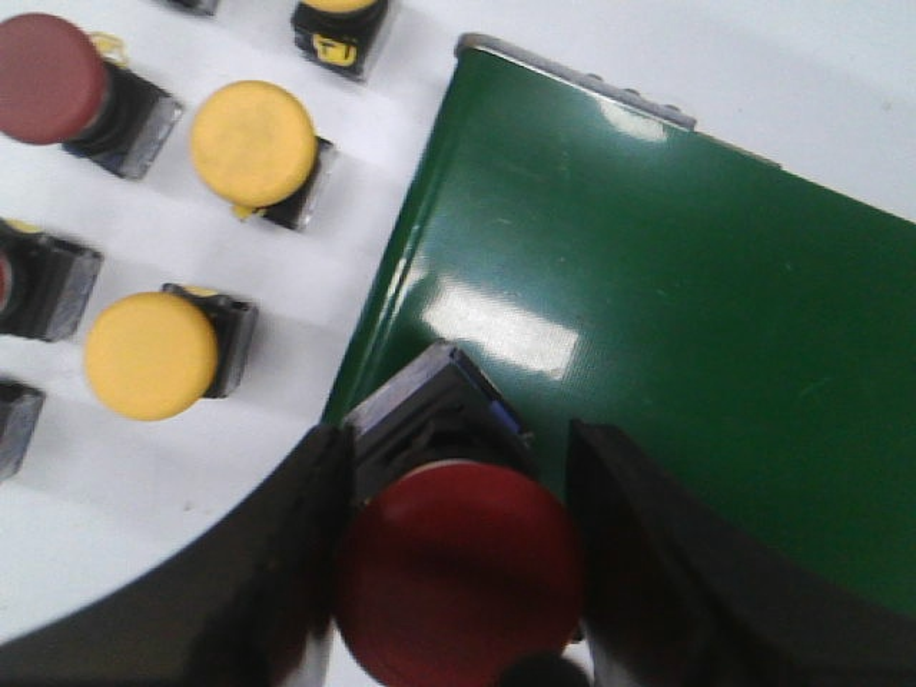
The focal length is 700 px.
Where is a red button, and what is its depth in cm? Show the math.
Location: (460, 566)
Opposite edges: (337, 575), (583, 575)
Size in the image = 583 - 337 = 246 px
Actual size ~ 3.6 cm
Depth = focal length * actual size / size in the image = 700 * 3.6 / 246 = 10.2 cm
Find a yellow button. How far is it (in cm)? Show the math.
Location: (150, 344)
Opposite edges: (85, 356), (216, 356)
Size in the image = 216 - 85 = 131 px
Actual size ~ 3.8 cm
Depth = focal length * actual size / size in the image = 700 * 3.8 / 131 = 20.3 cm
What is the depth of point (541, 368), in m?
0.226
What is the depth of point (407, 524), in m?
0.100
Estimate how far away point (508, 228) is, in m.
0.224
